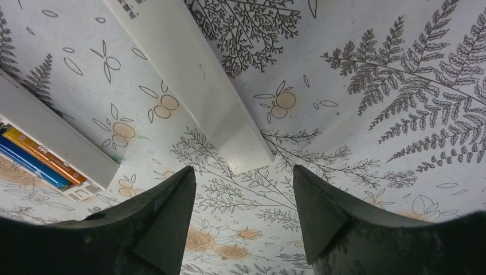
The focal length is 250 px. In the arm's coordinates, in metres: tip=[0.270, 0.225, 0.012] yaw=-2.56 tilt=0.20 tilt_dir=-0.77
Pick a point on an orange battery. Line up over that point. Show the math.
Orange battery: at (12, 134)
Where the gripper would land: (244, 161)
Offset right in the picture ~ -0.113 m
Offset up in the picture ~ 0.036 m
Picture right, in the arm's axes = (cos(yaw), sin(yaw)) = (cos(-2.56), sin(-2.56)) = (-0.836, -0.549)
Picture up, in the arm's axes = (-sin(yaw), cos(yaw)) = (0.549, -0.836)
Move = offset right * picture right + offset up * picture up = -0.113 * (-0.836, -0.549) + 0.036 * (0.549, -0.836) = (0.114, 0.032) m
New position = tip + move = (0.270, 0.225) + (0.114, 0.032) = (0.384, 0.257) m
Length of the move = sqrt(0.114**2 + 0.032**2) = 0.118 m
Lined up already (within 0.02 m)? 0.118 >= 0.02, so no
